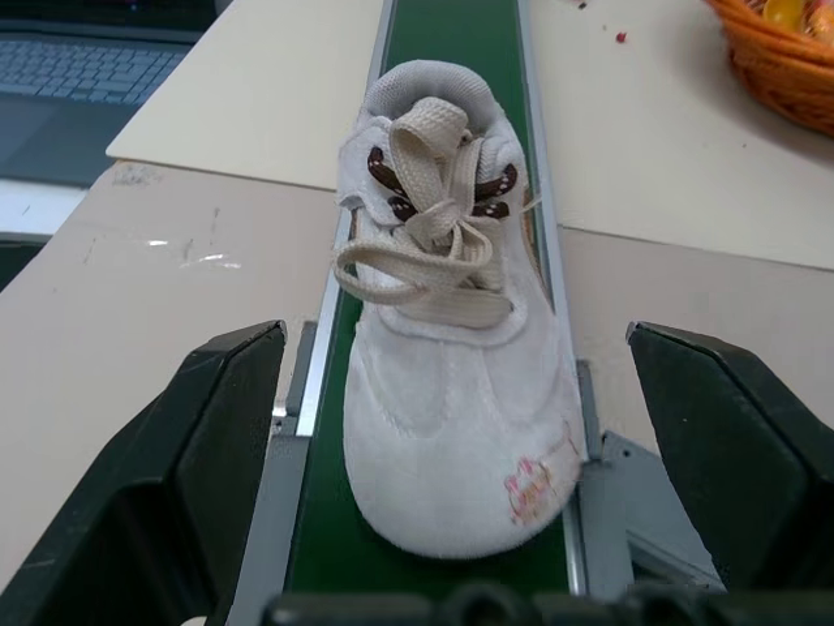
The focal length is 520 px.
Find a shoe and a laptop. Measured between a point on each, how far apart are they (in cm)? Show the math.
Shoe: pixel (464, 437), depth ~ 12.8 cm
Laptop: pixel (82, 61), depth ~ 54.3 cm
Gap in the image plane ~ 48.0 cm
Depth gap = 54.3 - 12.8 = 41.5 cm
Total distance = sqrt(gap in the image plane**2 + depth gap**2) = sqrt(48.0**2 + 41.5**2) = 63.5 cm
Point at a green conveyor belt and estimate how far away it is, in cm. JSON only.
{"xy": [340, 554], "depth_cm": 14.1}
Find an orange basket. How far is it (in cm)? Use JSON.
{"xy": [783, 65], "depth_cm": 32.5}
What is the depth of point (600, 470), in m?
0.156
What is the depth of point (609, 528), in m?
0.145
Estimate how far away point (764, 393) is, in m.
0.070
